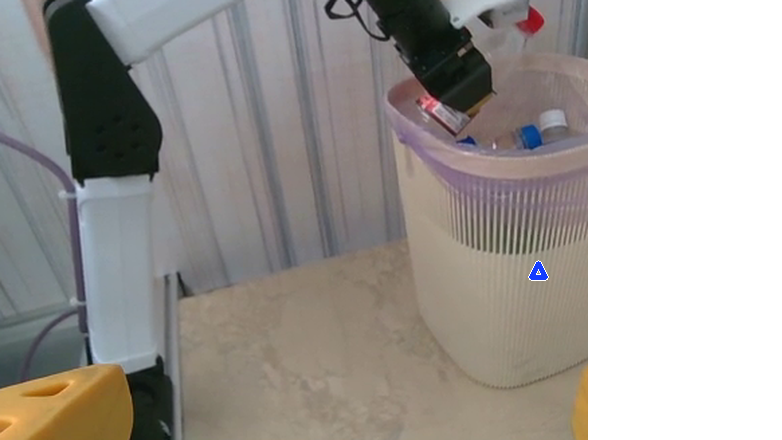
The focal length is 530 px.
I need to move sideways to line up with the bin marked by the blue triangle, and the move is 0.174 m to the right.
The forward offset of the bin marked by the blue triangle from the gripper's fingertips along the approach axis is 0.344 m.
